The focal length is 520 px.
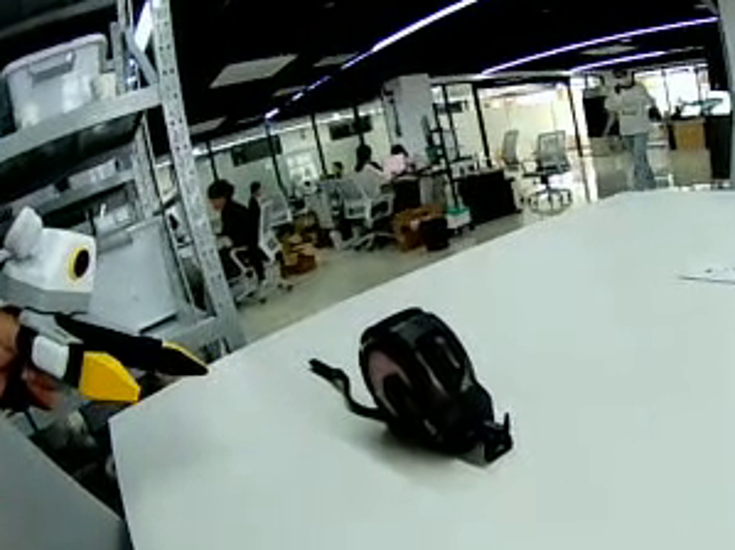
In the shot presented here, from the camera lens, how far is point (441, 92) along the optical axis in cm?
550.5

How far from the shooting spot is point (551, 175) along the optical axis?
16.801 ft

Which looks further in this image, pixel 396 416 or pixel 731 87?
pixel 731 87

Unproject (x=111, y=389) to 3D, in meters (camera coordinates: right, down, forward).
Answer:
(-0.170, 0.065, 0.304)

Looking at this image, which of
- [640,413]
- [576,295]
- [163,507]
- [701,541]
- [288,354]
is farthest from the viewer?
[288,354]

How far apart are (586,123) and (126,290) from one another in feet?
16.902

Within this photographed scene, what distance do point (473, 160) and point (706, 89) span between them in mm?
2668

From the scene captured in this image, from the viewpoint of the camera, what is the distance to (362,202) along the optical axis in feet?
17.772

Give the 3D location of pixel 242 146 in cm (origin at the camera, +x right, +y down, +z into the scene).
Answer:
(-145.1, -144.4, 564.0)

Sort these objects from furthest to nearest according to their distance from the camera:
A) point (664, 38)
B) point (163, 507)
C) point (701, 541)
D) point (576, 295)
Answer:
point (664, 38) > point (576, 295) > point (163, 507) > point (701, 541)

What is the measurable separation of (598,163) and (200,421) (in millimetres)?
5465

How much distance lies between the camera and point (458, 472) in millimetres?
291

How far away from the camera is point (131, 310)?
1233 mm

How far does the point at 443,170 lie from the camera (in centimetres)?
519.2

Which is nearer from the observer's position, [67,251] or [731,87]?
[67,251]

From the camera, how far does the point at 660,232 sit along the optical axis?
704 mm

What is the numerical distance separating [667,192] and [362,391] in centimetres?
92.9

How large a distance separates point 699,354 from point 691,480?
0.151m

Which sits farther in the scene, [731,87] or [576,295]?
[731,87]

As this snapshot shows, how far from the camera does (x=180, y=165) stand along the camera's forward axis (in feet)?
3.540

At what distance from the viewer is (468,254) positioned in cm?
87.1

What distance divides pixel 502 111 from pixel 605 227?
5056mm

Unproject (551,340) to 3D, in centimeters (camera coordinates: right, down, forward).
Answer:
(16.2, 5.7, 43.7)
